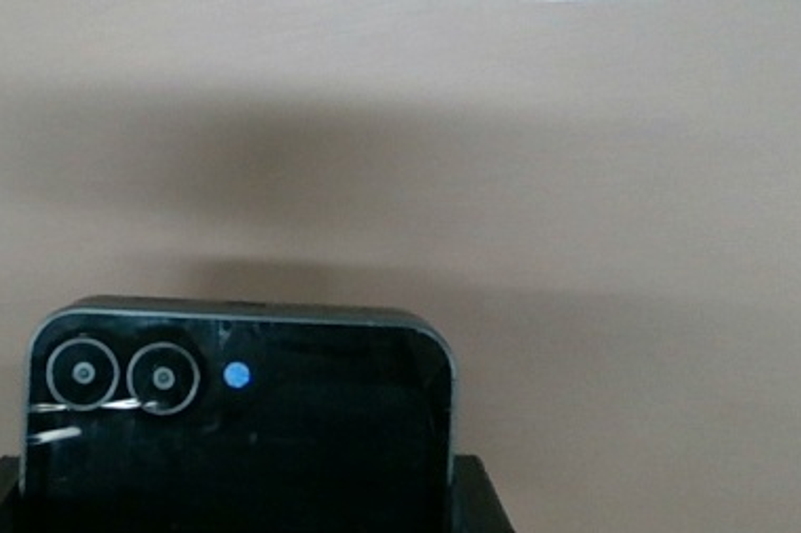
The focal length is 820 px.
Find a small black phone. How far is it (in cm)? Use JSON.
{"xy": [237, 462], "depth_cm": 13.7}
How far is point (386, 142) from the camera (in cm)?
21.2
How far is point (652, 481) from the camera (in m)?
0.225
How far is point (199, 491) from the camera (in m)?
0.137
